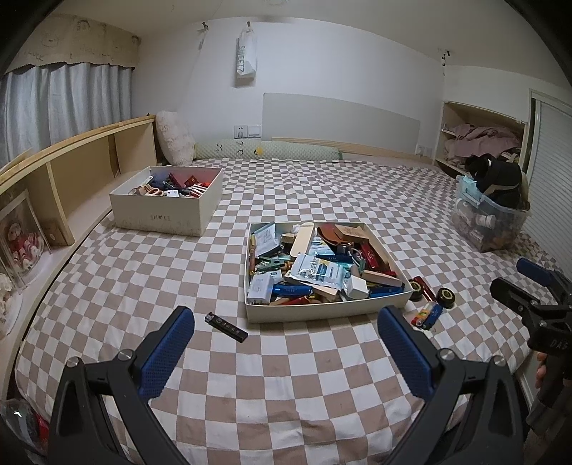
Determine whether the spot at (x=339, y=172) is positioned at a distance of less than 200 centimetres from the camera. (yes/no) Yes.
From where this photo was taken, how far away is the spot at (x=406, y=159)? No need to be exact. Don't use digits. One hundred forty centimetres.
Is the spot at (x=218, y=254) nearer the camera than the spot at (x=165, y=93), or is it the reverse? The spot at (x=218, y=254).
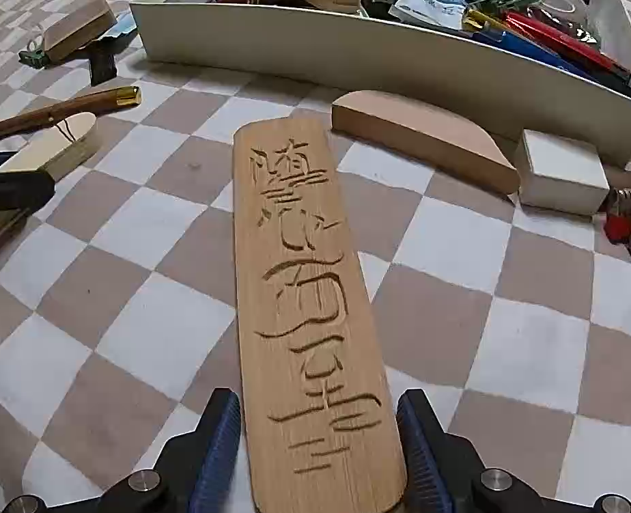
Determine whether the spot at (x=233, y=143) is positioned at a distance of less than 10 centimetres from the camera. (yes/no) No.
From where this photo was taken, how far away is the spot at (x=548, y=37)? No need to be exact. Don't use digits. Nineteen centimetres.
Is the spot at (x=156, y=386) nearer the camera than the spot at (x=611, y=80), or is it the reverse? The spot at (x=156, y=386).
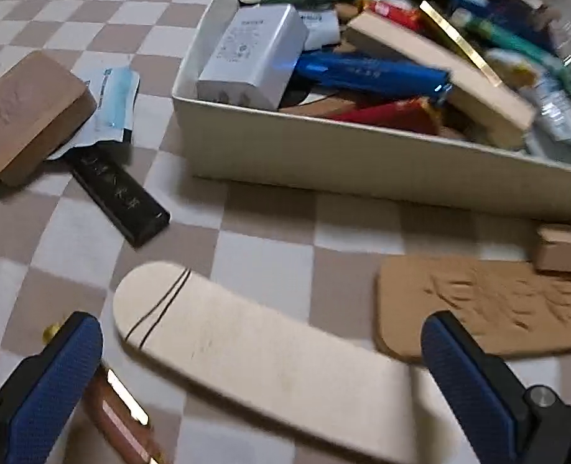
Determine whether the spot at (x=458, y=295) is positioned at a distance of less than 10 centimetres from the camera. (yes/no) No.
From where this photo was taken, how far away is the spot at (x=427, y=5)? No need to be exact. Don't use digits. Eighteen centimetres.
Is the spot at (x=174, y=23) nearer the camera than the spot at (x=278, y=402), or is it the reverse? The spot at (x=278, y=402).
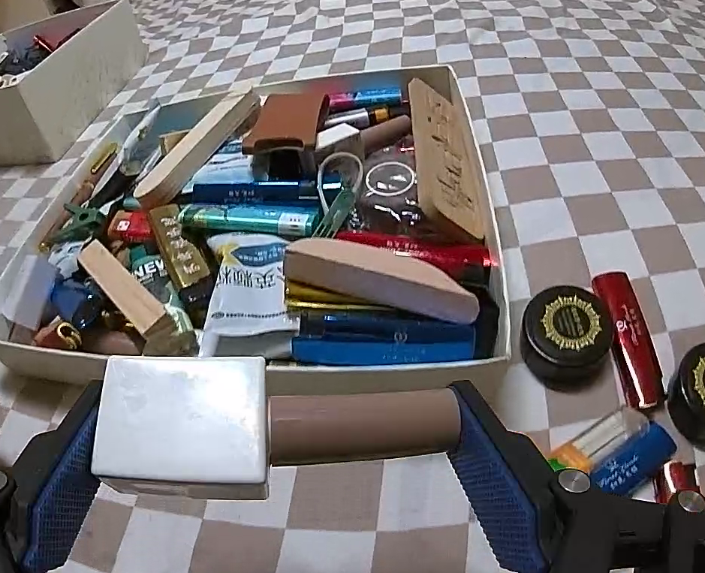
Determine whether the spot at (x=45, y=502) is positioned at a distance of less than 3 centimetres from the camera. (yes/no) No.
From where this photo was taken, how far away is the spot at (x=192, y=512)? No need to be exact. Don't use digits. Nineteen centimetres.
Is the spot at (x=380, y=547) nearer the camera than the spot at (x=14, y=444), or is it the reverse? The spot at (x=380, y=547).
